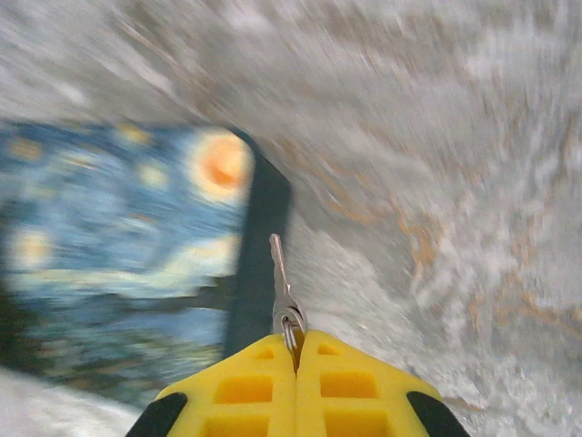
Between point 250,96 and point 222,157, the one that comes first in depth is point 222,157.
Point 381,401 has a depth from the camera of 61 millimeters.
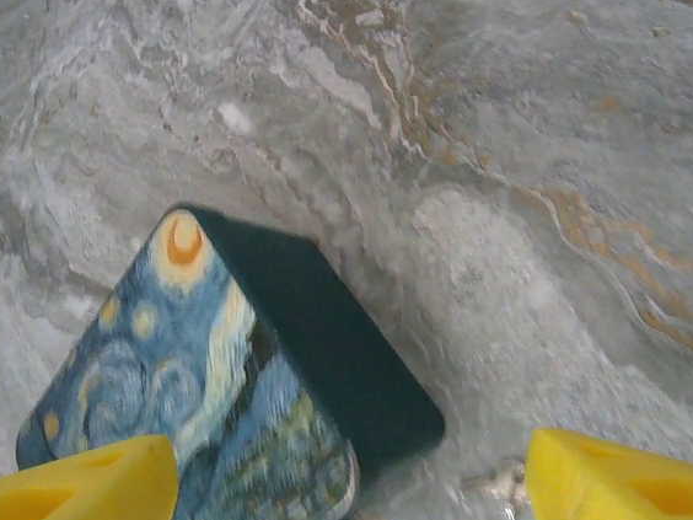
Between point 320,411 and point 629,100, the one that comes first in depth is point 320,411.
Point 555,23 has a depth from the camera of 192 millimeters.
